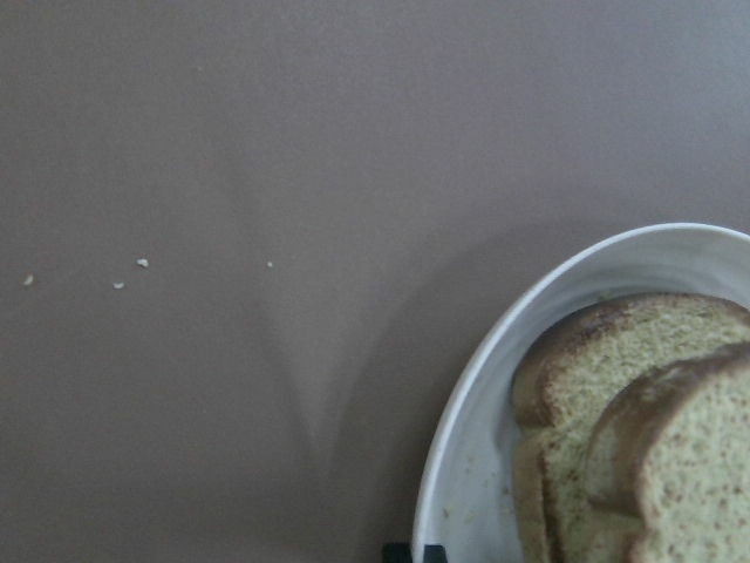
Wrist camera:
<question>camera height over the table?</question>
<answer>About 166 millimeters.</answer>
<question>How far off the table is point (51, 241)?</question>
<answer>About 0 millimeters.</answer>
